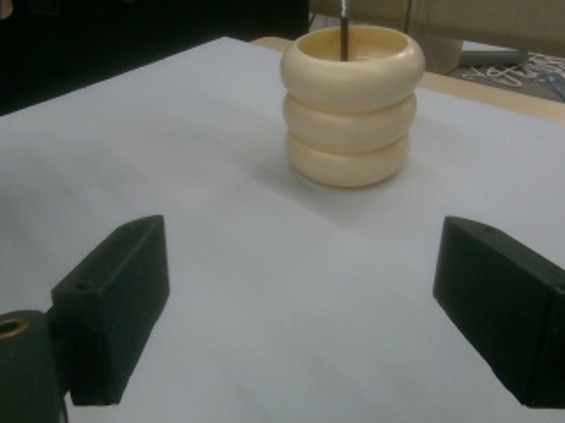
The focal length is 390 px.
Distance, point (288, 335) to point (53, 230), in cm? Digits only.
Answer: 20.1
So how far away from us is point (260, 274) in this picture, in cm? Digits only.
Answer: 24.7
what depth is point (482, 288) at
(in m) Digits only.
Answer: 0.085
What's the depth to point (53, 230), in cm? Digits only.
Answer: 28.6
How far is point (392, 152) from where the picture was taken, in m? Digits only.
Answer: 0.292
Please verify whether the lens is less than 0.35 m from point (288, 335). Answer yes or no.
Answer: yes
